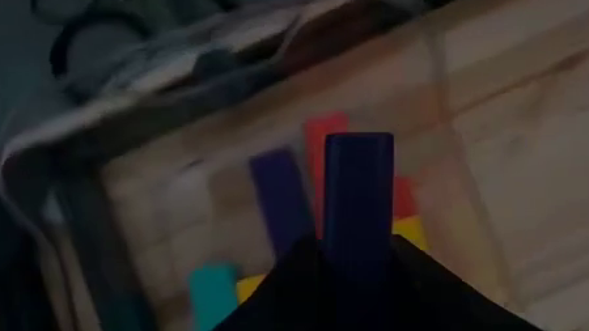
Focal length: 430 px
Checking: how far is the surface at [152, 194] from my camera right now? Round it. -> 0.26 metres
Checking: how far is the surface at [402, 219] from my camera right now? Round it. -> 0.21 metres
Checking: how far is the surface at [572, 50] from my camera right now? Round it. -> 0.24 metres
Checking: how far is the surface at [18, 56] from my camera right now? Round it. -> 1.28 metres
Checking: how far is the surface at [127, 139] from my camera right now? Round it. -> 0.26 metres
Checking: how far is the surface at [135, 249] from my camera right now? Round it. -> 0.26 metres
